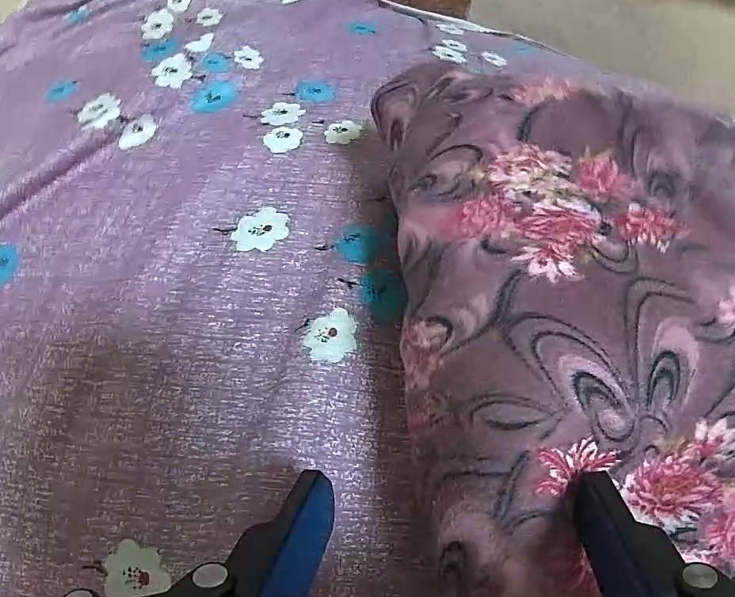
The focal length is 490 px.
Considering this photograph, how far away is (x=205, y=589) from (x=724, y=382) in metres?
0.16

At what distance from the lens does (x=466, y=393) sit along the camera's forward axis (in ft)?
0.40

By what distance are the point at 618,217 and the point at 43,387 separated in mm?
211

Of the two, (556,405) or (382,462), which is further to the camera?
(382,462)

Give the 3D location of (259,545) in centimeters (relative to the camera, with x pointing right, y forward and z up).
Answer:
(-2.2, 8.3, -4.6)

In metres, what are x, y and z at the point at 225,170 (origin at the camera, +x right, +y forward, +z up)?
(-0.066, 0.214, 0.059)

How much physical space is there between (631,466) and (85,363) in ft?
0.59

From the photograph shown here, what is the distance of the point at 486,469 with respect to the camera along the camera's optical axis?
0.359ft

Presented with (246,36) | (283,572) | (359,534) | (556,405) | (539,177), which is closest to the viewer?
(283,572)

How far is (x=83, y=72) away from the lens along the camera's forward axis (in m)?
0.25

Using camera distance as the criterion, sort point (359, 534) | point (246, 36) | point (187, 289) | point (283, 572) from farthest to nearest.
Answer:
point (246, 36)
point (187, 289)
point (359, 534)
point (283, 572)

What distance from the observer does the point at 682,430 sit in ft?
0.40

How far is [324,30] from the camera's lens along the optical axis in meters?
0.30

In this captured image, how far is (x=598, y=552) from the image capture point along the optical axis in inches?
3.28

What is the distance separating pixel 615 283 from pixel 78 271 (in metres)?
0.20

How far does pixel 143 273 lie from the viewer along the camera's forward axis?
0.18m

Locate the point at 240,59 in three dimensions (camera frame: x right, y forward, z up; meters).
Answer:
(-0.080, 0.262, 0.142)

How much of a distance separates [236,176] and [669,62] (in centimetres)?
39.3

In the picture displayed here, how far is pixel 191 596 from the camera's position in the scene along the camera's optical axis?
68 millimetres

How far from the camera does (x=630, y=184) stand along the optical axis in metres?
0.16

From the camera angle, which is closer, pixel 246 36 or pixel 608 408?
pixel 608 408

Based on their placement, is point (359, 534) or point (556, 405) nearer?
point (556, 405)

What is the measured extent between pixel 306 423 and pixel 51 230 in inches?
5.75
